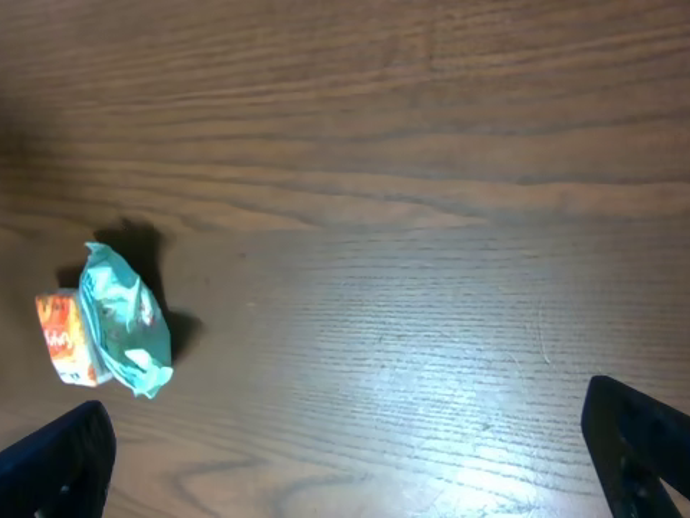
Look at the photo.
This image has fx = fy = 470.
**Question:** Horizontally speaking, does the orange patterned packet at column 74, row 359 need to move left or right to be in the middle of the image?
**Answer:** right

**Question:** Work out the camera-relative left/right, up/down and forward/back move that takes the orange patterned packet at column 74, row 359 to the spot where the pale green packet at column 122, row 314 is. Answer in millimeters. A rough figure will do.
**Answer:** right by 50 mm / up by 38 mm / back by 27 mm

